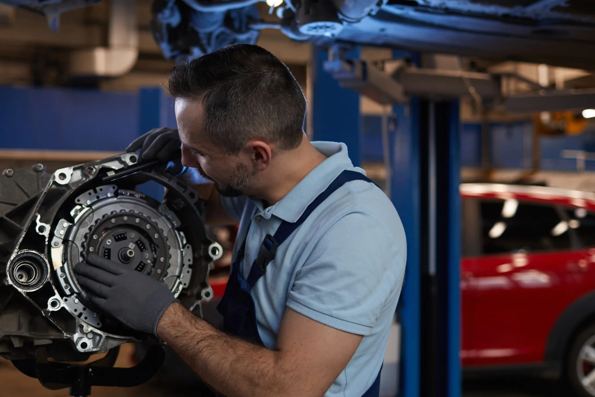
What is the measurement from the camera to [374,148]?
1055cm

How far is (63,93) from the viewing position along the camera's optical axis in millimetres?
8912

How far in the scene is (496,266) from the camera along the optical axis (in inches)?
159

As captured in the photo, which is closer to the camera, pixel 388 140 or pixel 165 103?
pixel 388 140

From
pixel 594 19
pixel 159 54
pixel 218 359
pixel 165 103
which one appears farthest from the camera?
pixel 159 54

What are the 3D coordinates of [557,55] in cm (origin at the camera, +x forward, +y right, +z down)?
(238, 98, -54)

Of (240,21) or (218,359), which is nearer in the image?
(218,359)

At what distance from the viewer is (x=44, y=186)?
137 centimetres

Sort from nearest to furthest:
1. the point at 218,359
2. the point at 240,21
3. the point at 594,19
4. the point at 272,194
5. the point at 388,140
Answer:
the point at 218,359 < the point at 272,194 < the point at 594,19 < the point at 240,21 < the point at 388,140

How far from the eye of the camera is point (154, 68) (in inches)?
434

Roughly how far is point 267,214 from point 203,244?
194mm

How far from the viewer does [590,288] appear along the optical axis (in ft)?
13.7

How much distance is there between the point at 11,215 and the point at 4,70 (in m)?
10.7

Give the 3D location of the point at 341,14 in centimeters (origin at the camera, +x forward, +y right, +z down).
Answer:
(185, 13, -55)

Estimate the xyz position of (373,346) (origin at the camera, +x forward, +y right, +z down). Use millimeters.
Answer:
(1397, 173, 336)

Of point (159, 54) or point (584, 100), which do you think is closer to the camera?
point (584, 100)

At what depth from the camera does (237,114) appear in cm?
130

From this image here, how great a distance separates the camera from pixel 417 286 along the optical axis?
2801mm

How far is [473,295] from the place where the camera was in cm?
395

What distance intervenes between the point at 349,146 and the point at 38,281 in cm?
232

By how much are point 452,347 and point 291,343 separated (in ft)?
5.94

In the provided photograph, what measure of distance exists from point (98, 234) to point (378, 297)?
0.64 metres

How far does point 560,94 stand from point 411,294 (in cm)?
113
